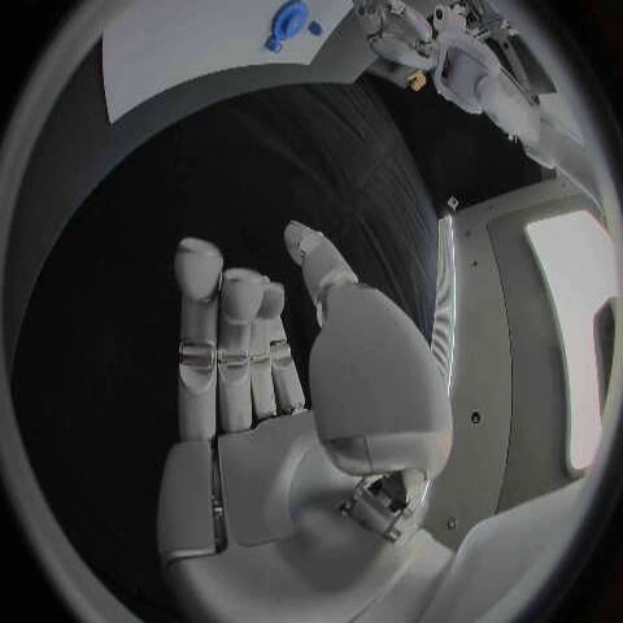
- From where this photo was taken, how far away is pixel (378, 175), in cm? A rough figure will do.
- 123 cm
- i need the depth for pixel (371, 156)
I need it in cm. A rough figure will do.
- 121 cm
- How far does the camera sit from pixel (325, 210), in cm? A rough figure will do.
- 86 cm
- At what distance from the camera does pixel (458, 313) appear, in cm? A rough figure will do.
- 142 cm
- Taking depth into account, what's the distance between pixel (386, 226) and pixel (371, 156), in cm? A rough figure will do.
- 54 cm
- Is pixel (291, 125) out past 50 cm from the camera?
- yes
